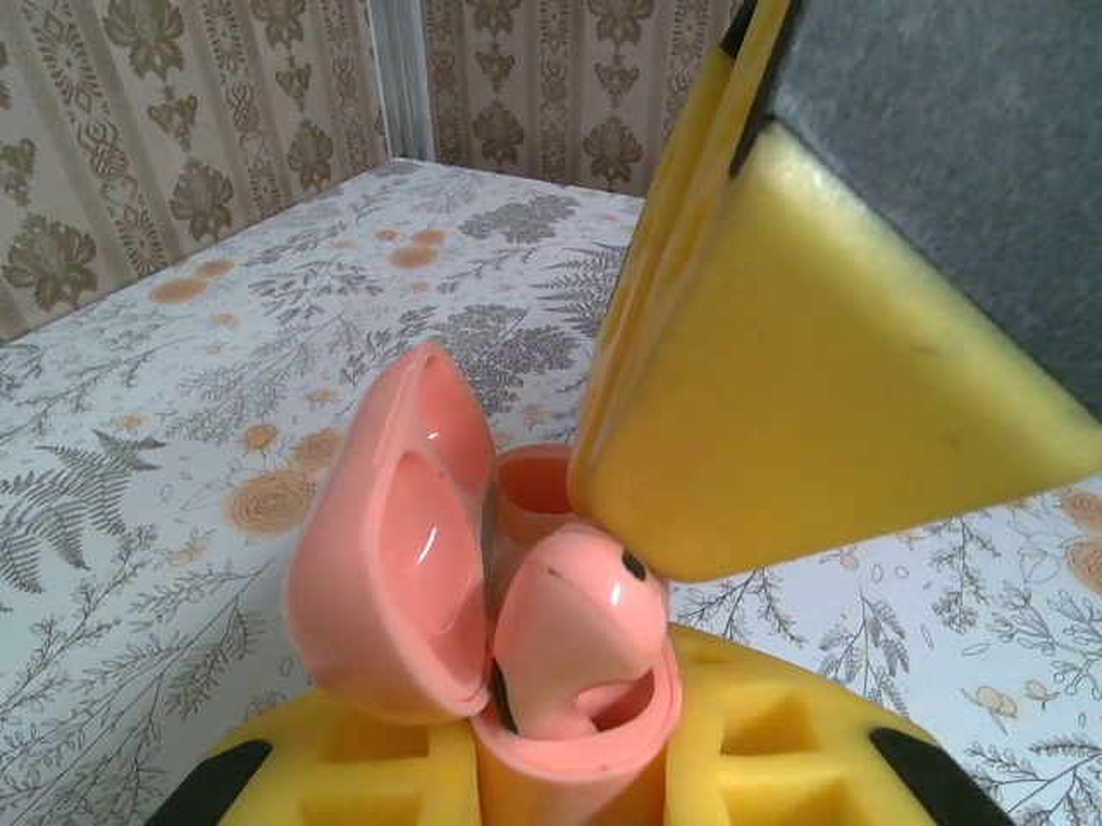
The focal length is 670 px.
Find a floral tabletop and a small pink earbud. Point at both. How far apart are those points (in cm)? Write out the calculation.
Floral tabletop: pixel (190, 448), depth ≈ 36.8 cm
Small pink earbud: pixel (577, 599), depth ≈ 5.7 cm
Difference across the image ≈ 20.4 cm
Depth difference = 36.8 − 5.7 = 31.1 cm
Total distance = √(difference across the image² + depth difference²) = √(20.4² + 31.1²) = 37.2 cm
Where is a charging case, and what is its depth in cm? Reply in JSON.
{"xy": [393, 560], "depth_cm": 5.7}
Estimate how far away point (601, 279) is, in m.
0.529
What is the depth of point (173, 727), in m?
0.246
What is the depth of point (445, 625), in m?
0.061
